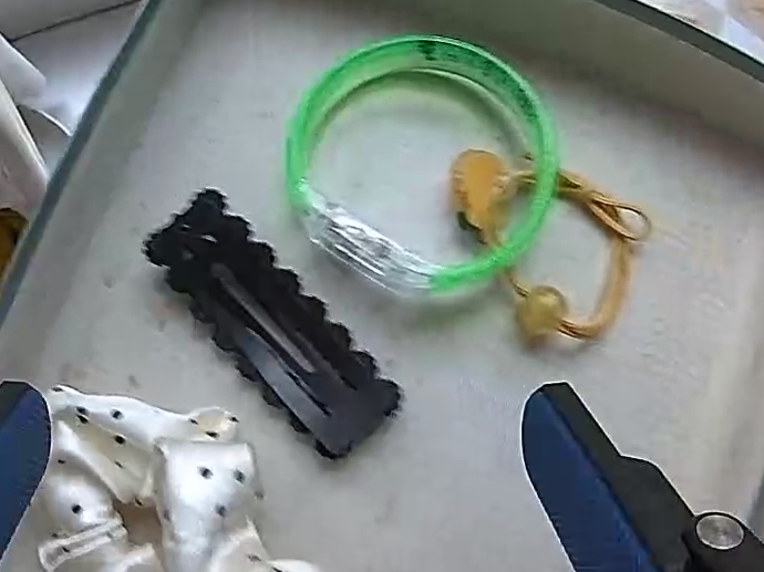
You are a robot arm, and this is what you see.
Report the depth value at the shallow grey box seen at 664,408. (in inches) 6.9 inches
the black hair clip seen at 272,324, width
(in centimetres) 2.7 centimetres
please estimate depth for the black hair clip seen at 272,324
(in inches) 7.3 inches
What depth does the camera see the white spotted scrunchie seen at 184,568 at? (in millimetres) 130 millimetres
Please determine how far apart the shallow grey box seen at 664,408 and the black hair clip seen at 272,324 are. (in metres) 0.120 metres
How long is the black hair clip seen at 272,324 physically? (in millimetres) 82 millimetres
